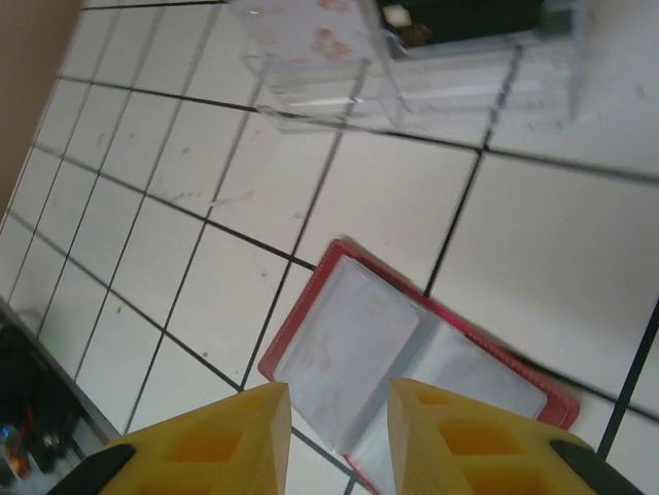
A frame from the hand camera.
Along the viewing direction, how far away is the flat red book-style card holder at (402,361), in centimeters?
It's roughly 22.1 cm from the lens.
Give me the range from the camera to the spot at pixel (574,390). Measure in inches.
I'd say 7.3 in.
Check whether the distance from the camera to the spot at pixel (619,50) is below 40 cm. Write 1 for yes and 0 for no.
1
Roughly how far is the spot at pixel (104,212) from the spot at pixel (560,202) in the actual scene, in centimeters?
42.1 cm or so.
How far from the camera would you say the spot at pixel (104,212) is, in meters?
That's 0.429 m.
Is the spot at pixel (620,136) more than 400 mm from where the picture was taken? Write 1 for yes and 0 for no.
0
